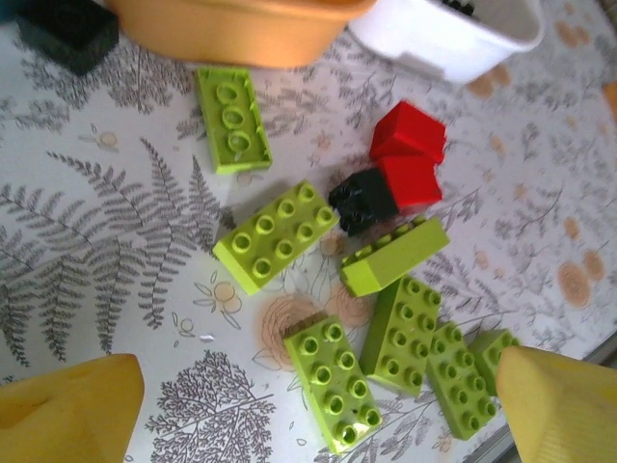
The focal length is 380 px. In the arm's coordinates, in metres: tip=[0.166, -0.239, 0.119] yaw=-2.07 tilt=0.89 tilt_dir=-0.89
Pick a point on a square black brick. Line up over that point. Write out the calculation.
Square black brick: pixel (362, 200)
Where the gripper would land: (224, 370)
Gap right in the image ≈ 0.065 m
Gap up in the image ≈ 0.091 m
Image right, in the arm's axes = (cos(yaw), sin(yaw)) = (cos(-2.07), sin(-2.07)) = (-0.479, -0.878)
Image up, in the arm's axes = (-sin(yaw), cos(yaw)) = (0.878, -0.479)
Move = gap right × image right + gap up × image up = 0.065 × (-0.479, -0.878) + 0.091 × (0.878, -0.479) = (0.049, -0.101) m
Goal = tip + move = (0.166, -0.239) + (0.049, -0.101) = (0.215, -0.340) m
Length of the move = √(0.049² + (-0.101)²) = 0.112 m
Lined up to begin with (within 0.02 m)? 0.112 ≥ 0.02, so no
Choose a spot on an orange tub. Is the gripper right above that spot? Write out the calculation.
Orange tub: pixel (257, 33)
Where the gripper would land: (224, 370)
Gap right in the image ≈ -0.005 m, after correcting for the viewing angle (in raw pixels, the point is right of the landing spot)
Gap up in the image ≈ 0.172 m
Image right, in the arm's axes = (cos(yaw), sin(yaw)) = (cos(-2.07), sin(-2.07)) = (-0.479, -0.878)
Image up, in the arm's axes = (-sin(yaw), cos(yaw)) = (0.878, -0.479)
Move = gap right × image right + gap up × image up = -0.005 × (-0.479, -0.878) + 0.172 × (0.878, -0.479) = (0.153, -0.078) m
Goal = tip + move = (0.166, -0.239) + (0.153, -0.078) = (0.319, -0.317) m
Length of the move = √(0.153² + (-0.078)²) = 0.172 m
Lined up (within 0.02 m)? 0.172 ≥ 0.02, so no
